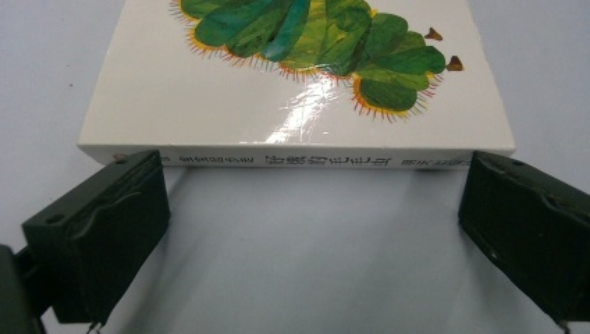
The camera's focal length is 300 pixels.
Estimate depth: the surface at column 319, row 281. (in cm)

8.9 cm

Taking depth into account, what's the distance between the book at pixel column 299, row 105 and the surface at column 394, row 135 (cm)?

3.0 cm

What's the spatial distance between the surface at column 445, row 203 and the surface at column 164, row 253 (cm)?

9.1 cm

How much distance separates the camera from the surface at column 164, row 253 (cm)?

9.2 cm

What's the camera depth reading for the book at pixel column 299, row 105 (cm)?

9.4 cm

